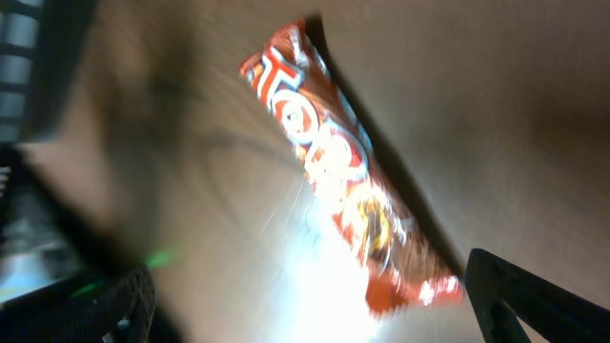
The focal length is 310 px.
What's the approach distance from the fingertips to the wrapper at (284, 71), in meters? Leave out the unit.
0.103
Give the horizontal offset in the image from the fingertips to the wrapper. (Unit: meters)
left 0.010
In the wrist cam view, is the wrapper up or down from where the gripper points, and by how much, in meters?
up 0.050
